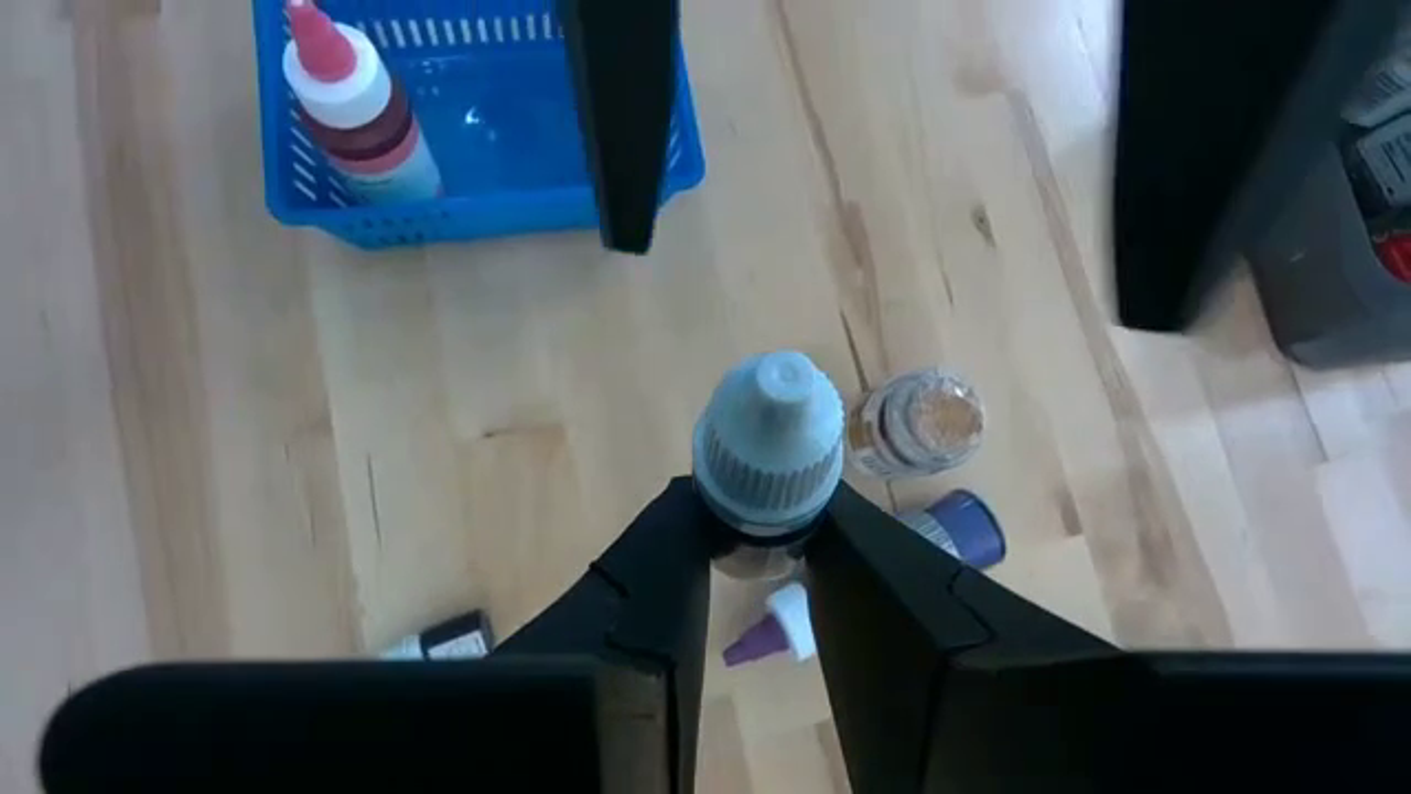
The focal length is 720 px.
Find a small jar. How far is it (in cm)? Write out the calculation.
Position in the image: (916, 424)
Edge pixels: (908, 374), (923, 474)
Size in pixels = √((923 − 908)² + (474 − 374)²) = 101 px
Real size ≈ 3.9 cm
Distance from the camera = focal length × real size ÷ size in pixels = 720 × 3.9 ÷ 101 = 27.8 cm
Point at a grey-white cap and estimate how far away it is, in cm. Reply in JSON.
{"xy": [768, 442], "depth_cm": 7.5}
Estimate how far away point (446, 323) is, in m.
0.30
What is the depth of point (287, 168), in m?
0.25
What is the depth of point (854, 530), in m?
0.09
